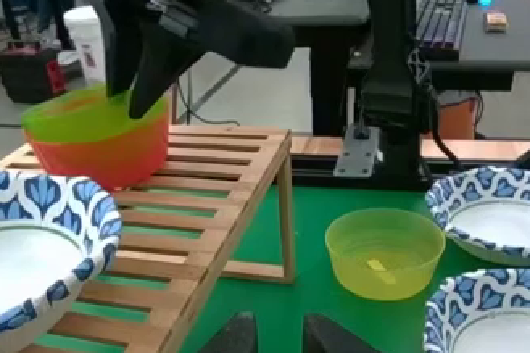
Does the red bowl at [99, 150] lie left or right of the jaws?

Left

